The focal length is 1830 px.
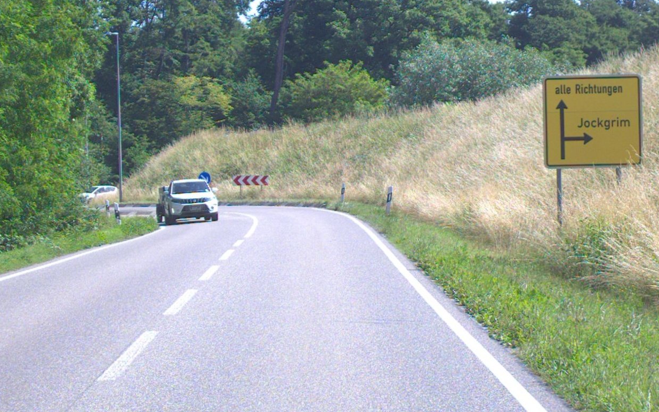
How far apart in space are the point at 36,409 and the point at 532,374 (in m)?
3.92

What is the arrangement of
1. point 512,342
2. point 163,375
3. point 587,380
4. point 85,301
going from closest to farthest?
point 587,380 → point 163,375 → point 512,342 → point 85,301

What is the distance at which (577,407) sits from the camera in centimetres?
1161

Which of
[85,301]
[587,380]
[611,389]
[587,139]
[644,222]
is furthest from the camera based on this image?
[587,139]

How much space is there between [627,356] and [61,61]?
3402cm

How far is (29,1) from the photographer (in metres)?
40.4

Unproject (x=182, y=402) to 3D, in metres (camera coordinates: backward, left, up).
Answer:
(-11.76, 0.95, -1.26)

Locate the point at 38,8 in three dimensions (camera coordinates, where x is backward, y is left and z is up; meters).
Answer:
(-40.39, 6.45, 4.34)

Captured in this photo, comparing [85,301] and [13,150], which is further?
[13,150]

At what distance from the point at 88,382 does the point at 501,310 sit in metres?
6.53

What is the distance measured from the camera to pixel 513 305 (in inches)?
726

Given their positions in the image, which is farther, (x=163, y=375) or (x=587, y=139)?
(x=587, y=139)

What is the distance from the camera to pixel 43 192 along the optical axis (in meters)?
44.7

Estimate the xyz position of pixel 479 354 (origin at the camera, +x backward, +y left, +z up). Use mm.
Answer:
(-14868, -1223, -1196)

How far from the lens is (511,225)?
35.9 meters

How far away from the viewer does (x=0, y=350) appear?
14.9m

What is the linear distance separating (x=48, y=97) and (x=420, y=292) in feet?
81.7

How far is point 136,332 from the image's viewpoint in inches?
650

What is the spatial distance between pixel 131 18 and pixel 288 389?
50129 millimetres

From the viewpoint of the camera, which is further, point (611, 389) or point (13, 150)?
point (13, 150)

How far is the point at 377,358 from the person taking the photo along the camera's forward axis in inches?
566

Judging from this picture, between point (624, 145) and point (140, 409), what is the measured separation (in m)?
17.6

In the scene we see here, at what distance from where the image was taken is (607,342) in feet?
45.4
